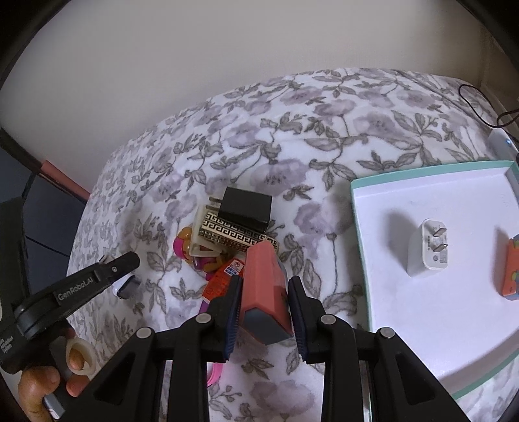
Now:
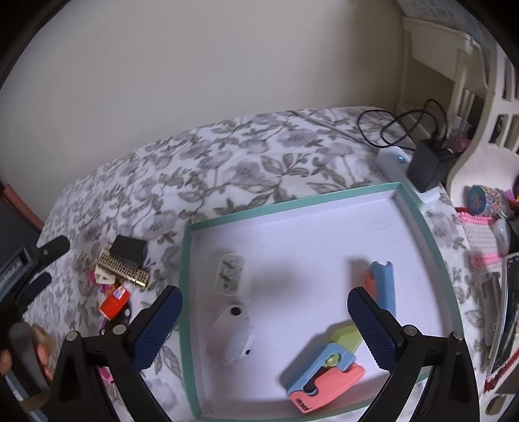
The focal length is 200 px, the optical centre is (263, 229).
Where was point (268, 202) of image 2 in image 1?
[416, 162]
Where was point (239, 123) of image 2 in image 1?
[344, 74]
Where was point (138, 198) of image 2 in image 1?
[234, 146]
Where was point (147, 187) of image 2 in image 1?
[246, 133]
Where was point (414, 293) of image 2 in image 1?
out of view
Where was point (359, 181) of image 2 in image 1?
[481, 156]
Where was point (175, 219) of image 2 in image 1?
[306, 170]
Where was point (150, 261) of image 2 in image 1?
[274, 223]
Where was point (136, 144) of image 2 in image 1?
[210, 92]
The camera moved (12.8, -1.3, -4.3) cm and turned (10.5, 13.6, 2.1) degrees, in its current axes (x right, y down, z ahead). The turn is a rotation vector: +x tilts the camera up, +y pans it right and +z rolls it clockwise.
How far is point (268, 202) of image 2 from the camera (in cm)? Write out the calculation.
Same point in image 1: (416, 162)
Lens distortion: too large to triangulate
Estimated depth ≈ 27.2 cm
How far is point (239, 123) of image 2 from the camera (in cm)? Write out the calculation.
Same point in image 1: (344, 74)
Lens distortion: too large to triangulate
Estimated depth ≈ 40.4 cm
